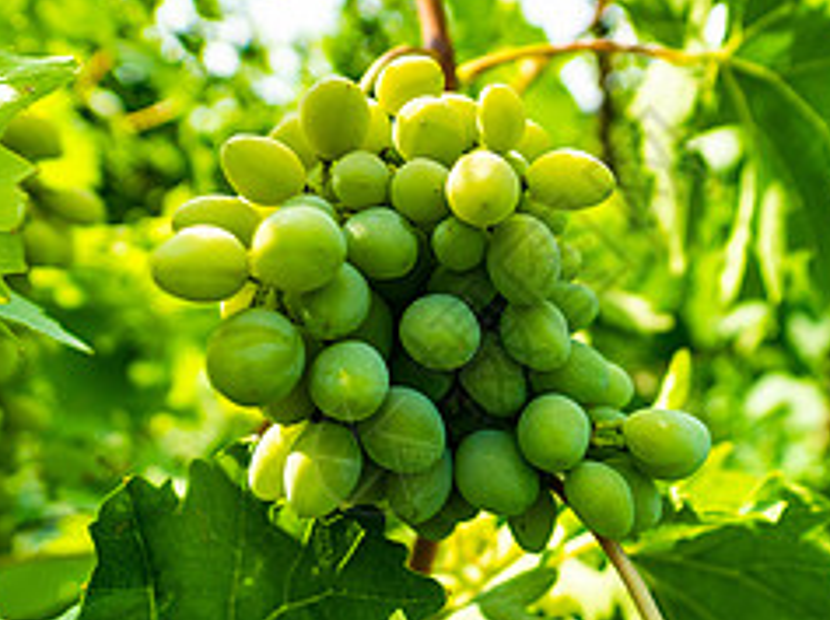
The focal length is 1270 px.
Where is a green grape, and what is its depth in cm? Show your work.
Location: (253, 359)
Edges: (208, 376), (302, 341)
Size in pixels = √((302 − 208)² + (376 − 341)²) = 100 px
Real size ≈ 1.9 cm
Depth = focal length × real size ÷ size in pixels = 1270 × 1.9 ÷ 100 = 24.1 cm
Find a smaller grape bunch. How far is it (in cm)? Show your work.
Location: (418, 317)
Edges: (243, 134), (628, 534)
Size in pixels = √((628 − 243)² + (534 − 134)²) = 555 px
Real size ≈ 11.2 cm
Depth = focal length × real size ÷ size in pixels = 1270 × 11.2 ÷ 555 = 25.6 cm
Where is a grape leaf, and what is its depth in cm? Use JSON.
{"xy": [758, 586], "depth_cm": 32.0}
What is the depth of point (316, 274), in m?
0.24
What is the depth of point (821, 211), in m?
0.42
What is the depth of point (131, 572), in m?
0.27
